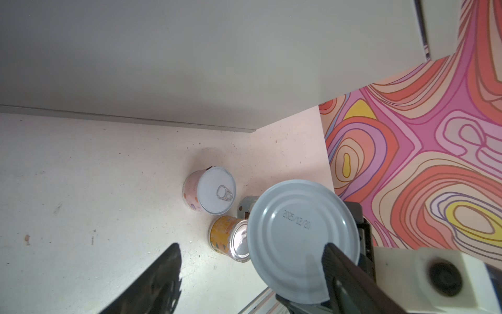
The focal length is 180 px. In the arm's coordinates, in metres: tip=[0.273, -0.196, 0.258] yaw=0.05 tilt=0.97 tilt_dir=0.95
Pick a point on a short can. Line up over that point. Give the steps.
Short can: pixel (229, 228)
Spot straight below the gripper: (142, 220)
Error right in the image ~ 0.117 m
Error up in the image ~ -0.016 m
Image right, in the arm's axes = (cos(yaw), sin(yaw)) = (cos(0.05), sin(0.05)) = (0.999, 0.050)
Image up, in the arm's axes = (-sin(yaw), cos(yaw)) = (-0.050, 0.999)
Move = error right * image right + error up * image up = 0.117 * (0.999, 0.050) + (-0.016) * (-0.050, 0.999) = (0.118, -0.010) m
New position = tip + move = (0.273, -0.196) + (0.118, -0.010) = (0.391, -0.206) m
Distance to move = sqrt(0.118**2 + (-0.010)**2) = 0.118 m
Lined up already (within 0.02 m)? 0.118 >= 0.02, so no
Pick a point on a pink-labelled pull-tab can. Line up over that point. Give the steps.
Pink-labelled pull-tab can: pixel (210, 188)
Spot straight below the gripper: (142, 220)
Error right in the image ~ 0.078 m
Error up in the image ~ 0.046 m
Image right, in the arm's axes = (cos(yaw), sin(yaw)) = (cos(0.05), sin(0.05)) = (0.999, 0.050)
Image up, in the arm's axes = (-sin(yaw), cos(yaw)) = (-0.050, 0.999)
Move = error right * image right + error up * image up = 0.078 * (0.999, 0.050) + 0.046 * (-0.050, 0.999) = (0.076, 0.050) m
New position = tip + move = (0.273, -0.196) + (0.076, 0.050) = (0.349, -0.146) m
Distance to move = sqrt(0.076**2 + 0.050**2) = 0.091 m
Lined up already (within 0.02 m)? 0.091 >= 0.02, so no
